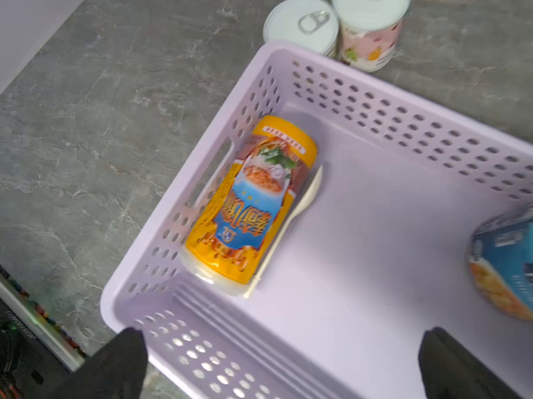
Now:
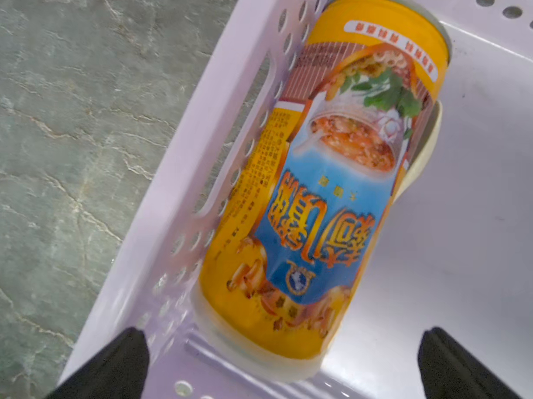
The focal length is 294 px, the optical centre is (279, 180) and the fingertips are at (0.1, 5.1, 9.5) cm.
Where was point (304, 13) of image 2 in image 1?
[250, 121]
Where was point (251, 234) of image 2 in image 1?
[212, 220]
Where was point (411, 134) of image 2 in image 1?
[292, 177]
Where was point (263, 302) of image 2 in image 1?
[211, 246]
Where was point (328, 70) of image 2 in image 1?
[254, 146]
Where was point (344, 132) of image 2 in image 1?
[255, 172]
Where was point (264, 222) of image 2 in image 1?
[219, 214]
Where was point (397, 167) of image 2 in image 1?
[283, 191]
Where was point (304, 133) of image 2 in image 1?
[241, 173]
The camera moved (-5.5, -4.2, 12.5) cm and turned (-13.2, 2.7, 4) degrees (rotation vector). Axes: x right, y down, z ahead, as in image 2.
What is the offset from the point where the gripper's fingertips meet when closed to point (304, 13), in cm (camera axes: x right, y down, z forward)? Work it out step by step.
Match in image 1: (250, 121)
Lens distortion: small
Without the rotation = (250, 121) rotated by (13.2, -2.7, -4) degrees = (226, 48)
Parallax in x = 226 - 304 = -78 px
Pixels from centre = 226 - 279 = -53 px
Depth = (focal length * move right - pixels from centre * move ahead) / parallax = (294 * (-5.5) - (-53) * 12.5) / (-78) = (-1617 - (-662.5)) / (-78) = -954.5 / (-78) = 12.2 cm
Right of the camera ~ 1.1 cm
Down from the camera ~ -6.4 cm
Offset = (right, down, depth) - fingertips = (1.1, -6.4, 12.2) - (0.1, 5.1, 9.5) = (1.0, -11.5, 2.7) cm
Is that point where the fingertips would close? no
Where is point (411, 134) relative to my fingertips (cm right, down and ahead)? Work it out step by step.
Match in image 1: (292, 177)
Lens distortion: small
Without the rotation = (292, 177) rotated by (13.2, -2.7, -4) degrees = (276, 108)
Parallax in x = 276 - 411 = -135 px
Pixels from centre = 276 - 279 = -3 px
Depth = (focal length * move right - pixels from centre * move ahead) / parallax = (294 * (-5.5) - (-3) * 12.5) / (-135) = (-1617 - (-37.5)) / (-135) = -1579.5 / (-135) = 11.7 cm
Right of the camera = (x - centre x) * depth / focal length = (411 - 279) * 11.7 / 294 = 5.3 cm
Down from the camera = (y - centre y) * depth / focal length = (134 - 180) * 11.7 / 294 = -1.8 cm
Offset = (right, down, depth) - fingertips = (5.3, -1.8, 11.7) - (0.1, 5.1, 9.5) = (5.2, -6.9, 2.2) cm
Is that point where the fingertips would close? no
